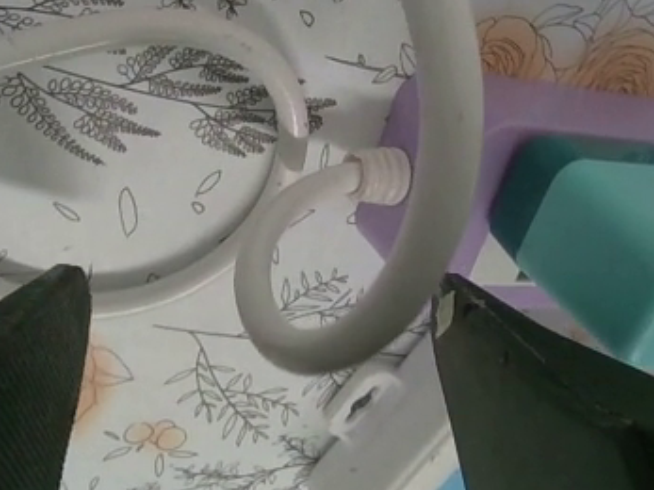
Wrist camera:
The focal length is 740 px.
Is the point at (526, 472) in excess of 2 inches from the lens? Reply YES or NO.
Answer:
YES
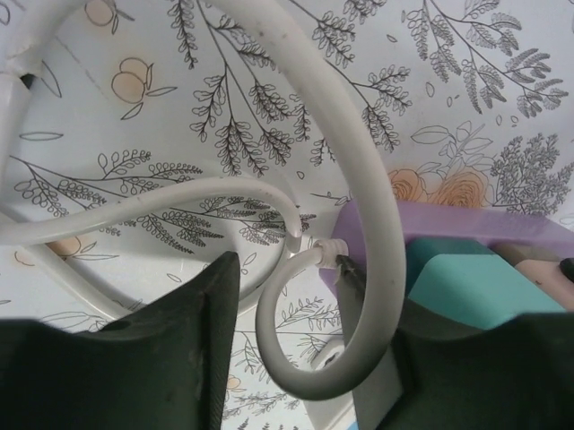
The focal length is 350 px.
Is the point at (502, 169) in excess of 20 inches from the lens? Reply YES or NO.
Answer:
NO
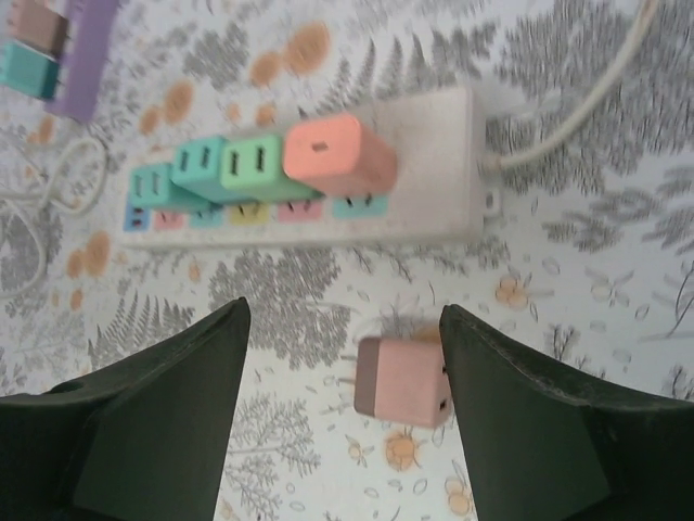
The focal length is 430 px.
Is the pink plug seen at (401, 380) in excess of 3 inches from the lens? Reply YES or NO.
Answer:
YES
